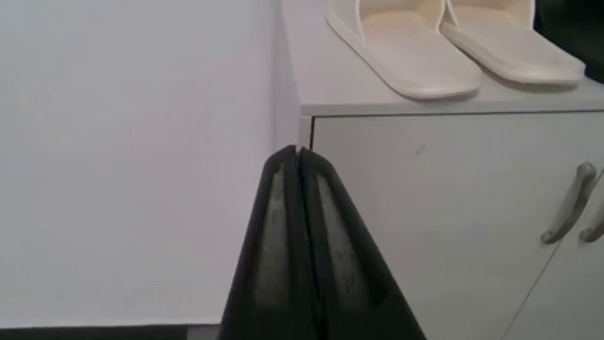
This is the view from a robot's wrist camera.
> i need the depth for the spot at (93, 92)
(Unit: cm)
Approximately 54.4 cm
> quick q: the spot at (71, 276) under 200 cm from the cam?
Yes
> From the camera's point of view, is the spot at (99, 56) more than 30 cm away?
Yes
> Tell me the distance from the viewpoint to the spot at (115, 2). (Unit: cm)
Approximately 48.9 cm
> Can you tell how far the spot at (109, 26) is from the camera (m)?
Approximately 0.502 m
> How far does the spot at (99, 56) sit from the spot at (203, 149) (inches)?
Approximately 6.7 in
